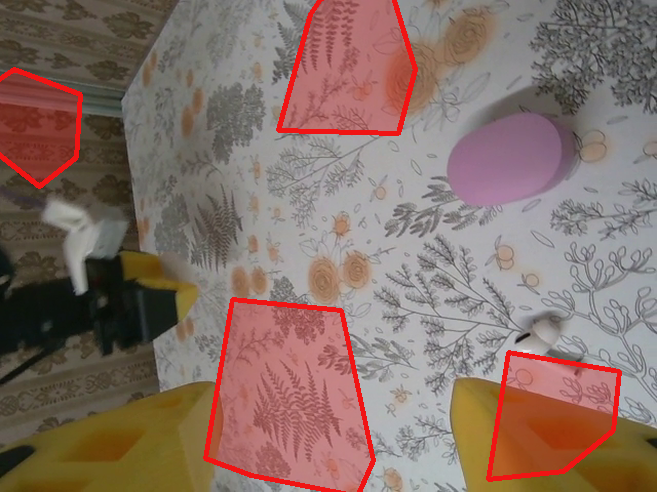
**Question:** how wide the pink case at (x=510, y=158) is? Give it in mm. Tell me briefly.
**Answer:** Probably around 41 mm.

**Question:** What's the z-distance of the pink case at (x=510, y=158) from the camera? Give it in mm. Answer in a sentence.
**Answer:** I'd say 193 mm.

